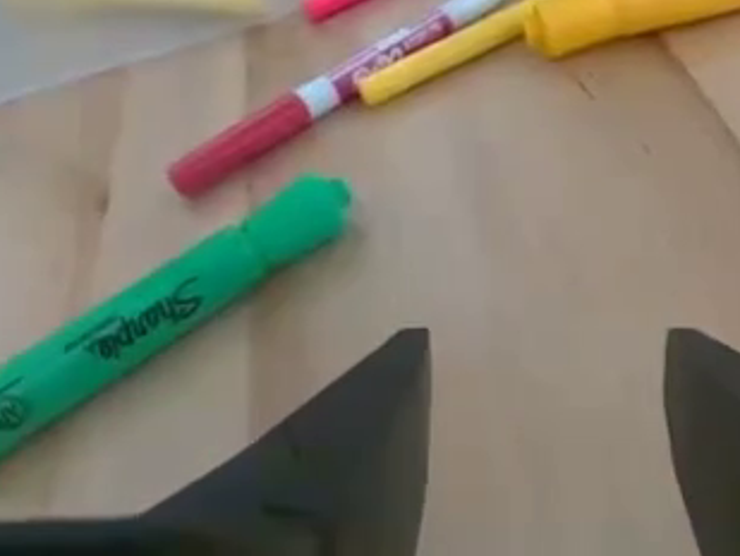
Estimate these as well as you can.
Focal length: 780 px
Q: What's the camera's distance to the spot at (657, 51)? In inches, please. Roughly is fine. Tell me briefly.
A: Maybe 9 inches.
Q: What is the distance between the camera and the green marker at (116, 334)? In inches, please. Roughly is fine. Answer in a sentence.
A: I'd estimate 8 inches.
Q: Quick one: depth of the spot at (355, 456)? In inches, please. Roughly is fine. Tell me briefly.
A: Roughly 3 inches from the viewpoint.
